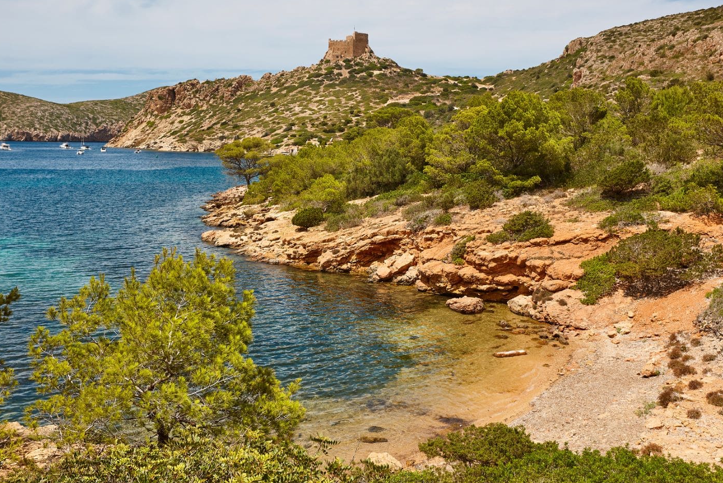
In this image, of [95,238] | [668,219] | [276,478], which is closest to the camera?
[276,478]

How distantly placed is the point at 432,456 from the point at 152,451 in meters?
9.23

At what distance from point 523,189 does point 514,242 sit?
7.66 meters

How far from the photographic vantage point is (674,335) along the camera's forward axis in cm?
1982

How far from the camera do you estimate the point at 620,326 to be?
22.5 m

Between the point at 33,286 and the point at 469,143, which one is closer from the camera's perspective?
the point at 33,286

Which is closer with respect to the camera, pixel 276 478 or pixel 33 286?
pixel 276 478

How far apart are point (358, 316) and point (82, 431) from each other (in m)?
19.1

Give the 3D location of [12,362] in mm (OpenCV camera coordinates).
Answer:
(-14392, 4985, 18662)

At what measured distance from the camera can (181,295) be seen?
11.7 metres

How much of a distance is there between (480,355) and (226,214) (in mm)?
40982

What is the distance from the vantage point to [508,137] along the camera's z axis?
3580 centimetres

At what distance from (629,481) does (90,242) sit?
43.3 metres

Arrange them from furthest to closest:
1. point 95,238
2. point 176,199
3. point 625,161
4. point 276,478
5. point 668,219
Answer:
1. point 176,199
2. point 95,238
3. point 625,161
4. point 668,219
5. point 276,478

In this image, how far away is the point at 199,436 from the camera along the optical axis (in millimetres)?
8019

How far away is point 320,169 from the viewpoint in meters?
52.9

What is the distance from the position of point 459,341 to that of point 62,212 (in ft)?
173

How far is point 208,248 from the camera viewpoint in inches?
1690

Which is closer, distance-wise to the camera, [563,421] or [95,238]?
[563,421]

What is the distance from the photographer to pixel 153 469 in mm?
6409

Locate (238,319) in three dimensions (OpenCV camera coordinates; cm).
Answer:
(-311, 196, 1186)

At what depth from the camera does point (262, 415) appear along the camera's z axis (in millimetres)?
10523

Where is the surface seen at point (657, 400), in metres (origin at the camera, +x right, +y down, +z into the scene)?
(9.18, 4.96, 15.56)
